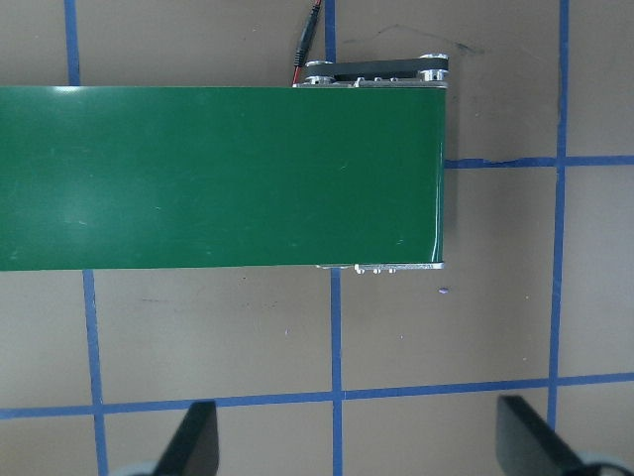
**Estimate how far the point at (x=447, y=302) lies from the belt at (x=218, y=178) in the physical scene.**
About 26.9 cm apart.

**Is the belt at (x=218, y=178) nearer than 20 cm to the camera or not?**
No

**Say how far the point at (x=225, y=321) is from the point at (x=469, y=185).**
Just about 28.6 cm.

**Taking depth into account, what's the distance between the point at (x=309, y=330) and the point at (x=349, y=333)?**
That's roughly 4.2 cm.

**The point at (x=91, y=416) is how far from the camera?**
Depth: 46.9 cm.

